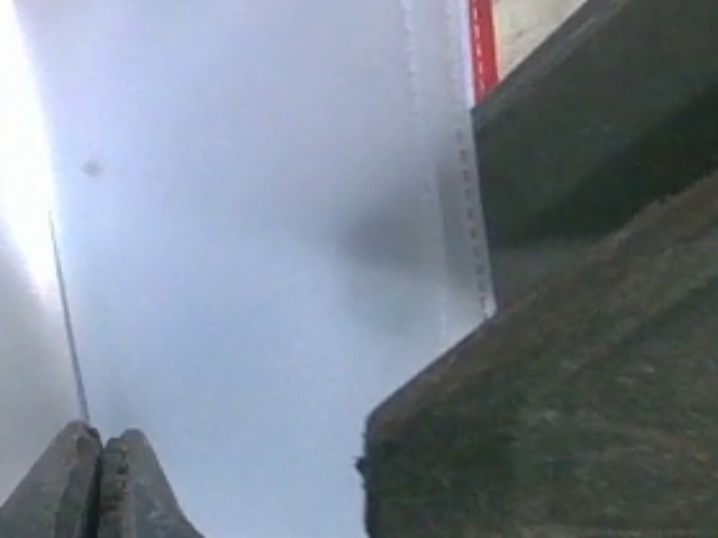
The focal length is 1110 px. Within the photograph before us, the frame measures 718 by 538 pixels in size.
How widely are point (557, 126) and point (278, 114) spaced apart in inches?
1.17

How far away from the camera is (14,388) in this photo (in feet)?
0.473

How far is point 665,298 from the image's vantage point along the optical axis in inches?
3.25

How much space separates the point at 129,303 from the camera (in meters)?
0.141

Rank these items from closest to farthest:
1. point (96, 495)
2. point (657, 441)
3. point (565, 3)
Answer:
1. point (657, 441)
2. point (96, 495)
3. point (565, 3)

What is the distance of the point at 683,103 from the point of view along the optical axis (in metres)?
0.124

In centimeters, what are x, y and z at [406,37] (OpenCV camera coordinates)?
(0.4, -2.2, 10.9)

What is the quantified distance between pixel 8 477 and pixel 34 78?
0.054m

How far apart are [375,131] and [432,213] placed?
0.034 ft

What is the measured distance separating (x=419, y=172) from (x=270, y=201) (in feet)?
0.059

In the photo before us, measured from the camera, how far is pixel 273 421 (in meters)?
0.131

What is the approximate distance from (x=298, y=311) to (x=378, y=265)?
1.1 cm

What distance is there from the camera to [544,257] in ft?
0.428

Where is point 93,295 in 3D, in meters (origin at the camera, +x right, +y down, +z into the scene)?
(-0.036, 0.004, 0.145)

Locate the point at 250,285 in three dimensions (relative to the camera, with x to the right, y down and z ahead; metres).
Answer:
(-0.013, 0.002, 0.129)

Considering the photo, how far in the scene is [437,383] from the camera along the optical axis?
89mm

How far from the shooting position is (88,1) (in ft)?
0.435

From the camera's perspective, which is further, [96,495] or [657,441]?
[96,495]

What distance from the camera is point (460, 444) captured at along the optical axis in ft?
0.290

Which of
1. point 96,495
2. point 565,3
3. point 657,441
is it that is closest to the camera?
point 657,441

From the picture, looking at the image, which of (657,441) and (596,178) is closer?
(657,441)

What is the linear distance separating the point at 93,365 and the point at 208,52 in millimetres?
49

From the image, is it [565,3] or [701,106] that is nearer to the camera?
[701,106]
